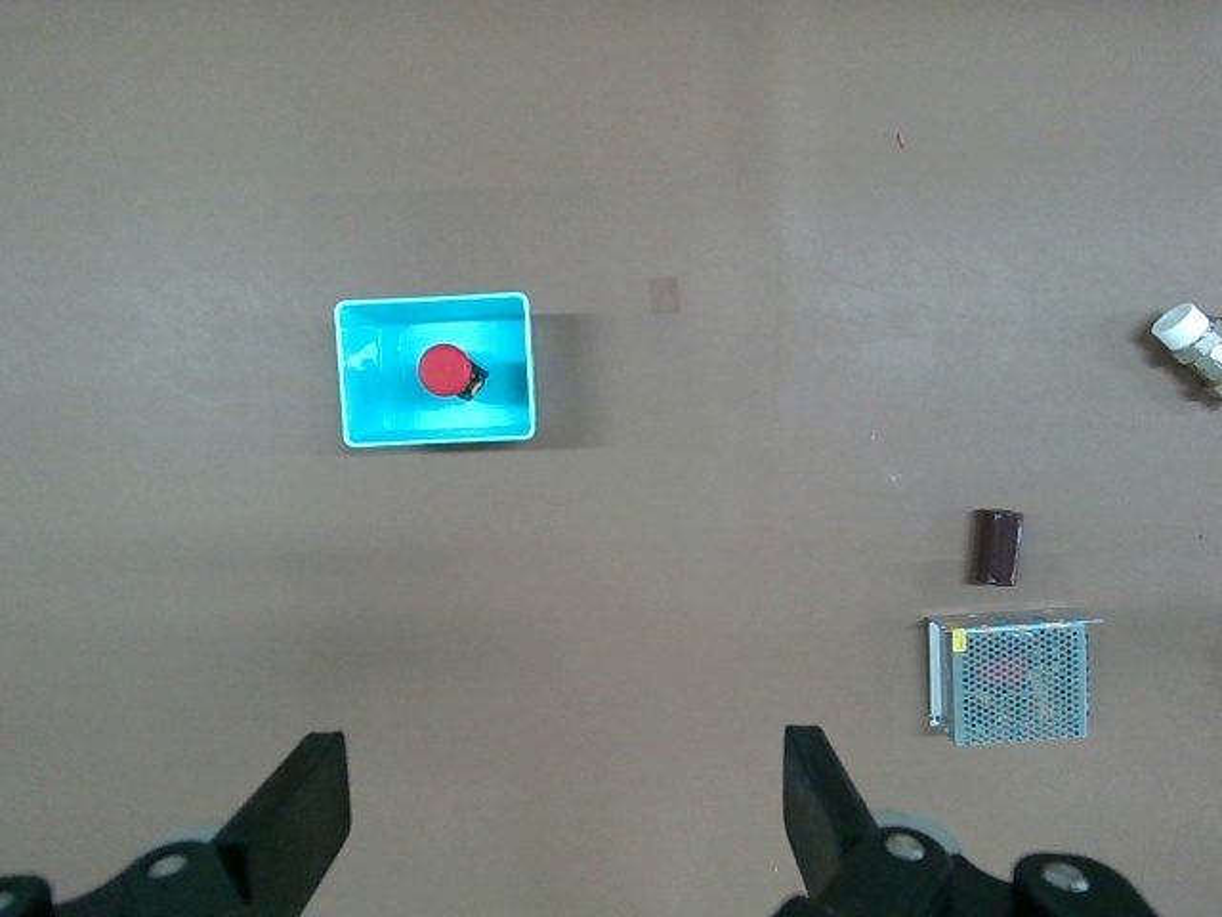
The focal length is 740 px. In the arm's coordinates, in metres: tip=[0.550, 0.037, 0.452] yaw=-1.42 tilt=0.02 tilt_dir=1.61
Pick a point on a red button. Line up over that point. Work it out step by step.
Red button: at (443, 371)
Where the gripper would land: (616, 493)
Error right in the picture: about -0.122 m
Error up in the picture: about 0.102 m
Picture right, in the arm's axes = (cos(yaw), sin(yaw)) = (cos(-1.42), sin(-1.42)) = (0.150, -0.989)
Picture up, in the arm's axes = (-sin(yaw), cos(yaw)) = (0.989, 0.150)
Move = error right * picture right + error up * picture up = -0.122 * (0.150, -0.989) + 0.102 * (0.989, 0.150) = (0.083, 0.136) m
New position = tip + move = (0.550, 0.037) + (0.083, 0.136) = (0.633, 0.173) m
Distance to move = sqrt(0.083^2 + 0.136^2) = 0.159 m
Lined up before moving (within 0.02 m)? 0.159 >= 0.02, so no
